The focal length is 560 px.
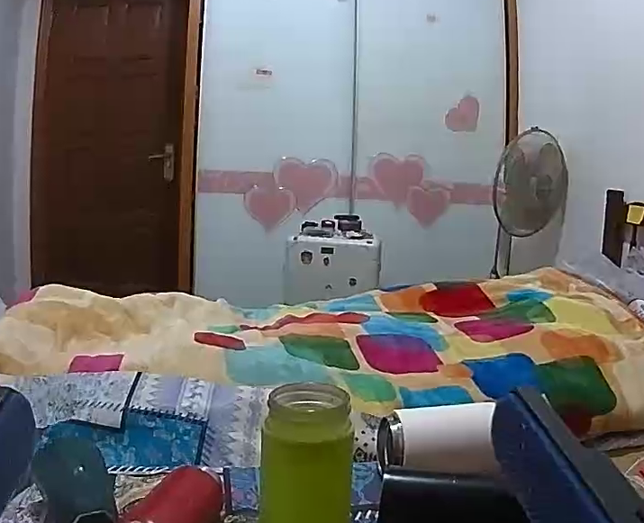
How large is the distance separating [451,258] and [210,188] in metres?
1.17

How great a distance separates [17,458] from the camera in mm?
94

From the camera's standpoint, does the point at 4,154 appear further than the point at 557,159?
Yes

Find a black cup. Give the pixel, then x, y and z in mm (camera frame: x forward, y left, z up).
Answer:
(454, 516), at (446, -121, -226)

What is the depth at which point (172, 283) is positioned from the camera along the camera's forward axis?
9.742ft

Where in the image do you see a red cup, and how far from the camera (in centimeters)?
[167, 520], 39.1 centimeters

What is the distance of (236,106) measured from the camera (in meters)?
2.34

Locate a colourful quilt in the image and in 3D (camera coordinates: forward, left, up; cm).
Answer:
(445,356), at (109.8, -25.2, -19.4)

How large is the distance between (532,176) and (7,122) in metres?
2.58

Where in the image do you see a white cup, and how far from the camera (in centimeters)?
(436, 439), 54.2 centimeters

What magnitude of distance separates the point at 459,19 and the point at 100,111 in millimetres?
1950

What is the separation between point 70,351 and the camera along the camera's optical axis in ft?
2.92

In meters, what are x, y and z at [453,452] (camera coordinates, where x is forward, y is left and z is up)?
(0.540, -0.139, -0.197)

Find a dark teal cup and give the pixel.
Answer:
(76, 475)

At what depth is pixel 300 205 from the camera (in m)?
2.45

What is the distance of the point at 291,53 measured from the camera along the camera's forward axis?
7.673 feet

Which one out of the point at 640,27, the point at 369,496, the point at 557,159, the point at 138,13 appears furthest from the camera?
the point at 138,13

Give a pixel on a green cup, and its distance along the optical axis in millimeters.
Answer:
[305, 518], 332 millimeters

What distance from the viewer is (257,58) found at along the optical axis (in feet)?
7.61

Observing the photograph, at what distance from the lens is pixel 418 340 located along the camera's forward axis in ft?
3.78

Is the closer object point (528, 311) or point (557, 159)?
point (528, 311)

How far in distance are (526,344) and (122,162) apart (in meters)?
2.40

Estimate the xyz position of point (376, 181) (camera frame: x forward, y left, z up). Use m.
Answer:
(2.483, -0.247, 0.360)
